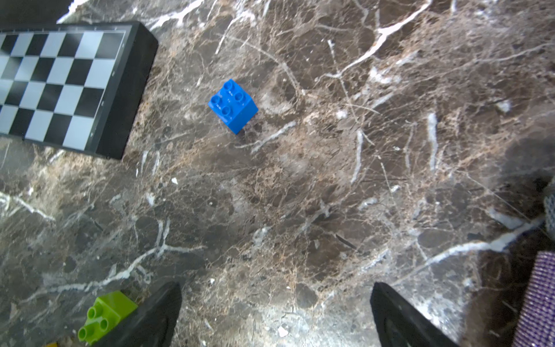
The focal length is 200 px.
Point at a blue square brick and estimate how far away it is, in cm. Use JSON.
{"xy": [232, 104], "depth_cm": 17.7}
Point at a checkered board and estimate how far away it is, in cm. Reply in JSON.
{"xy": [66, 66], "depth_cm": 22.6}
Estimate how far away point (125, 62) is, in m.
0.208
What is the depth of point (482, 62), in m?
0.152
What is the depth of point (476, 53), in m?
0.154
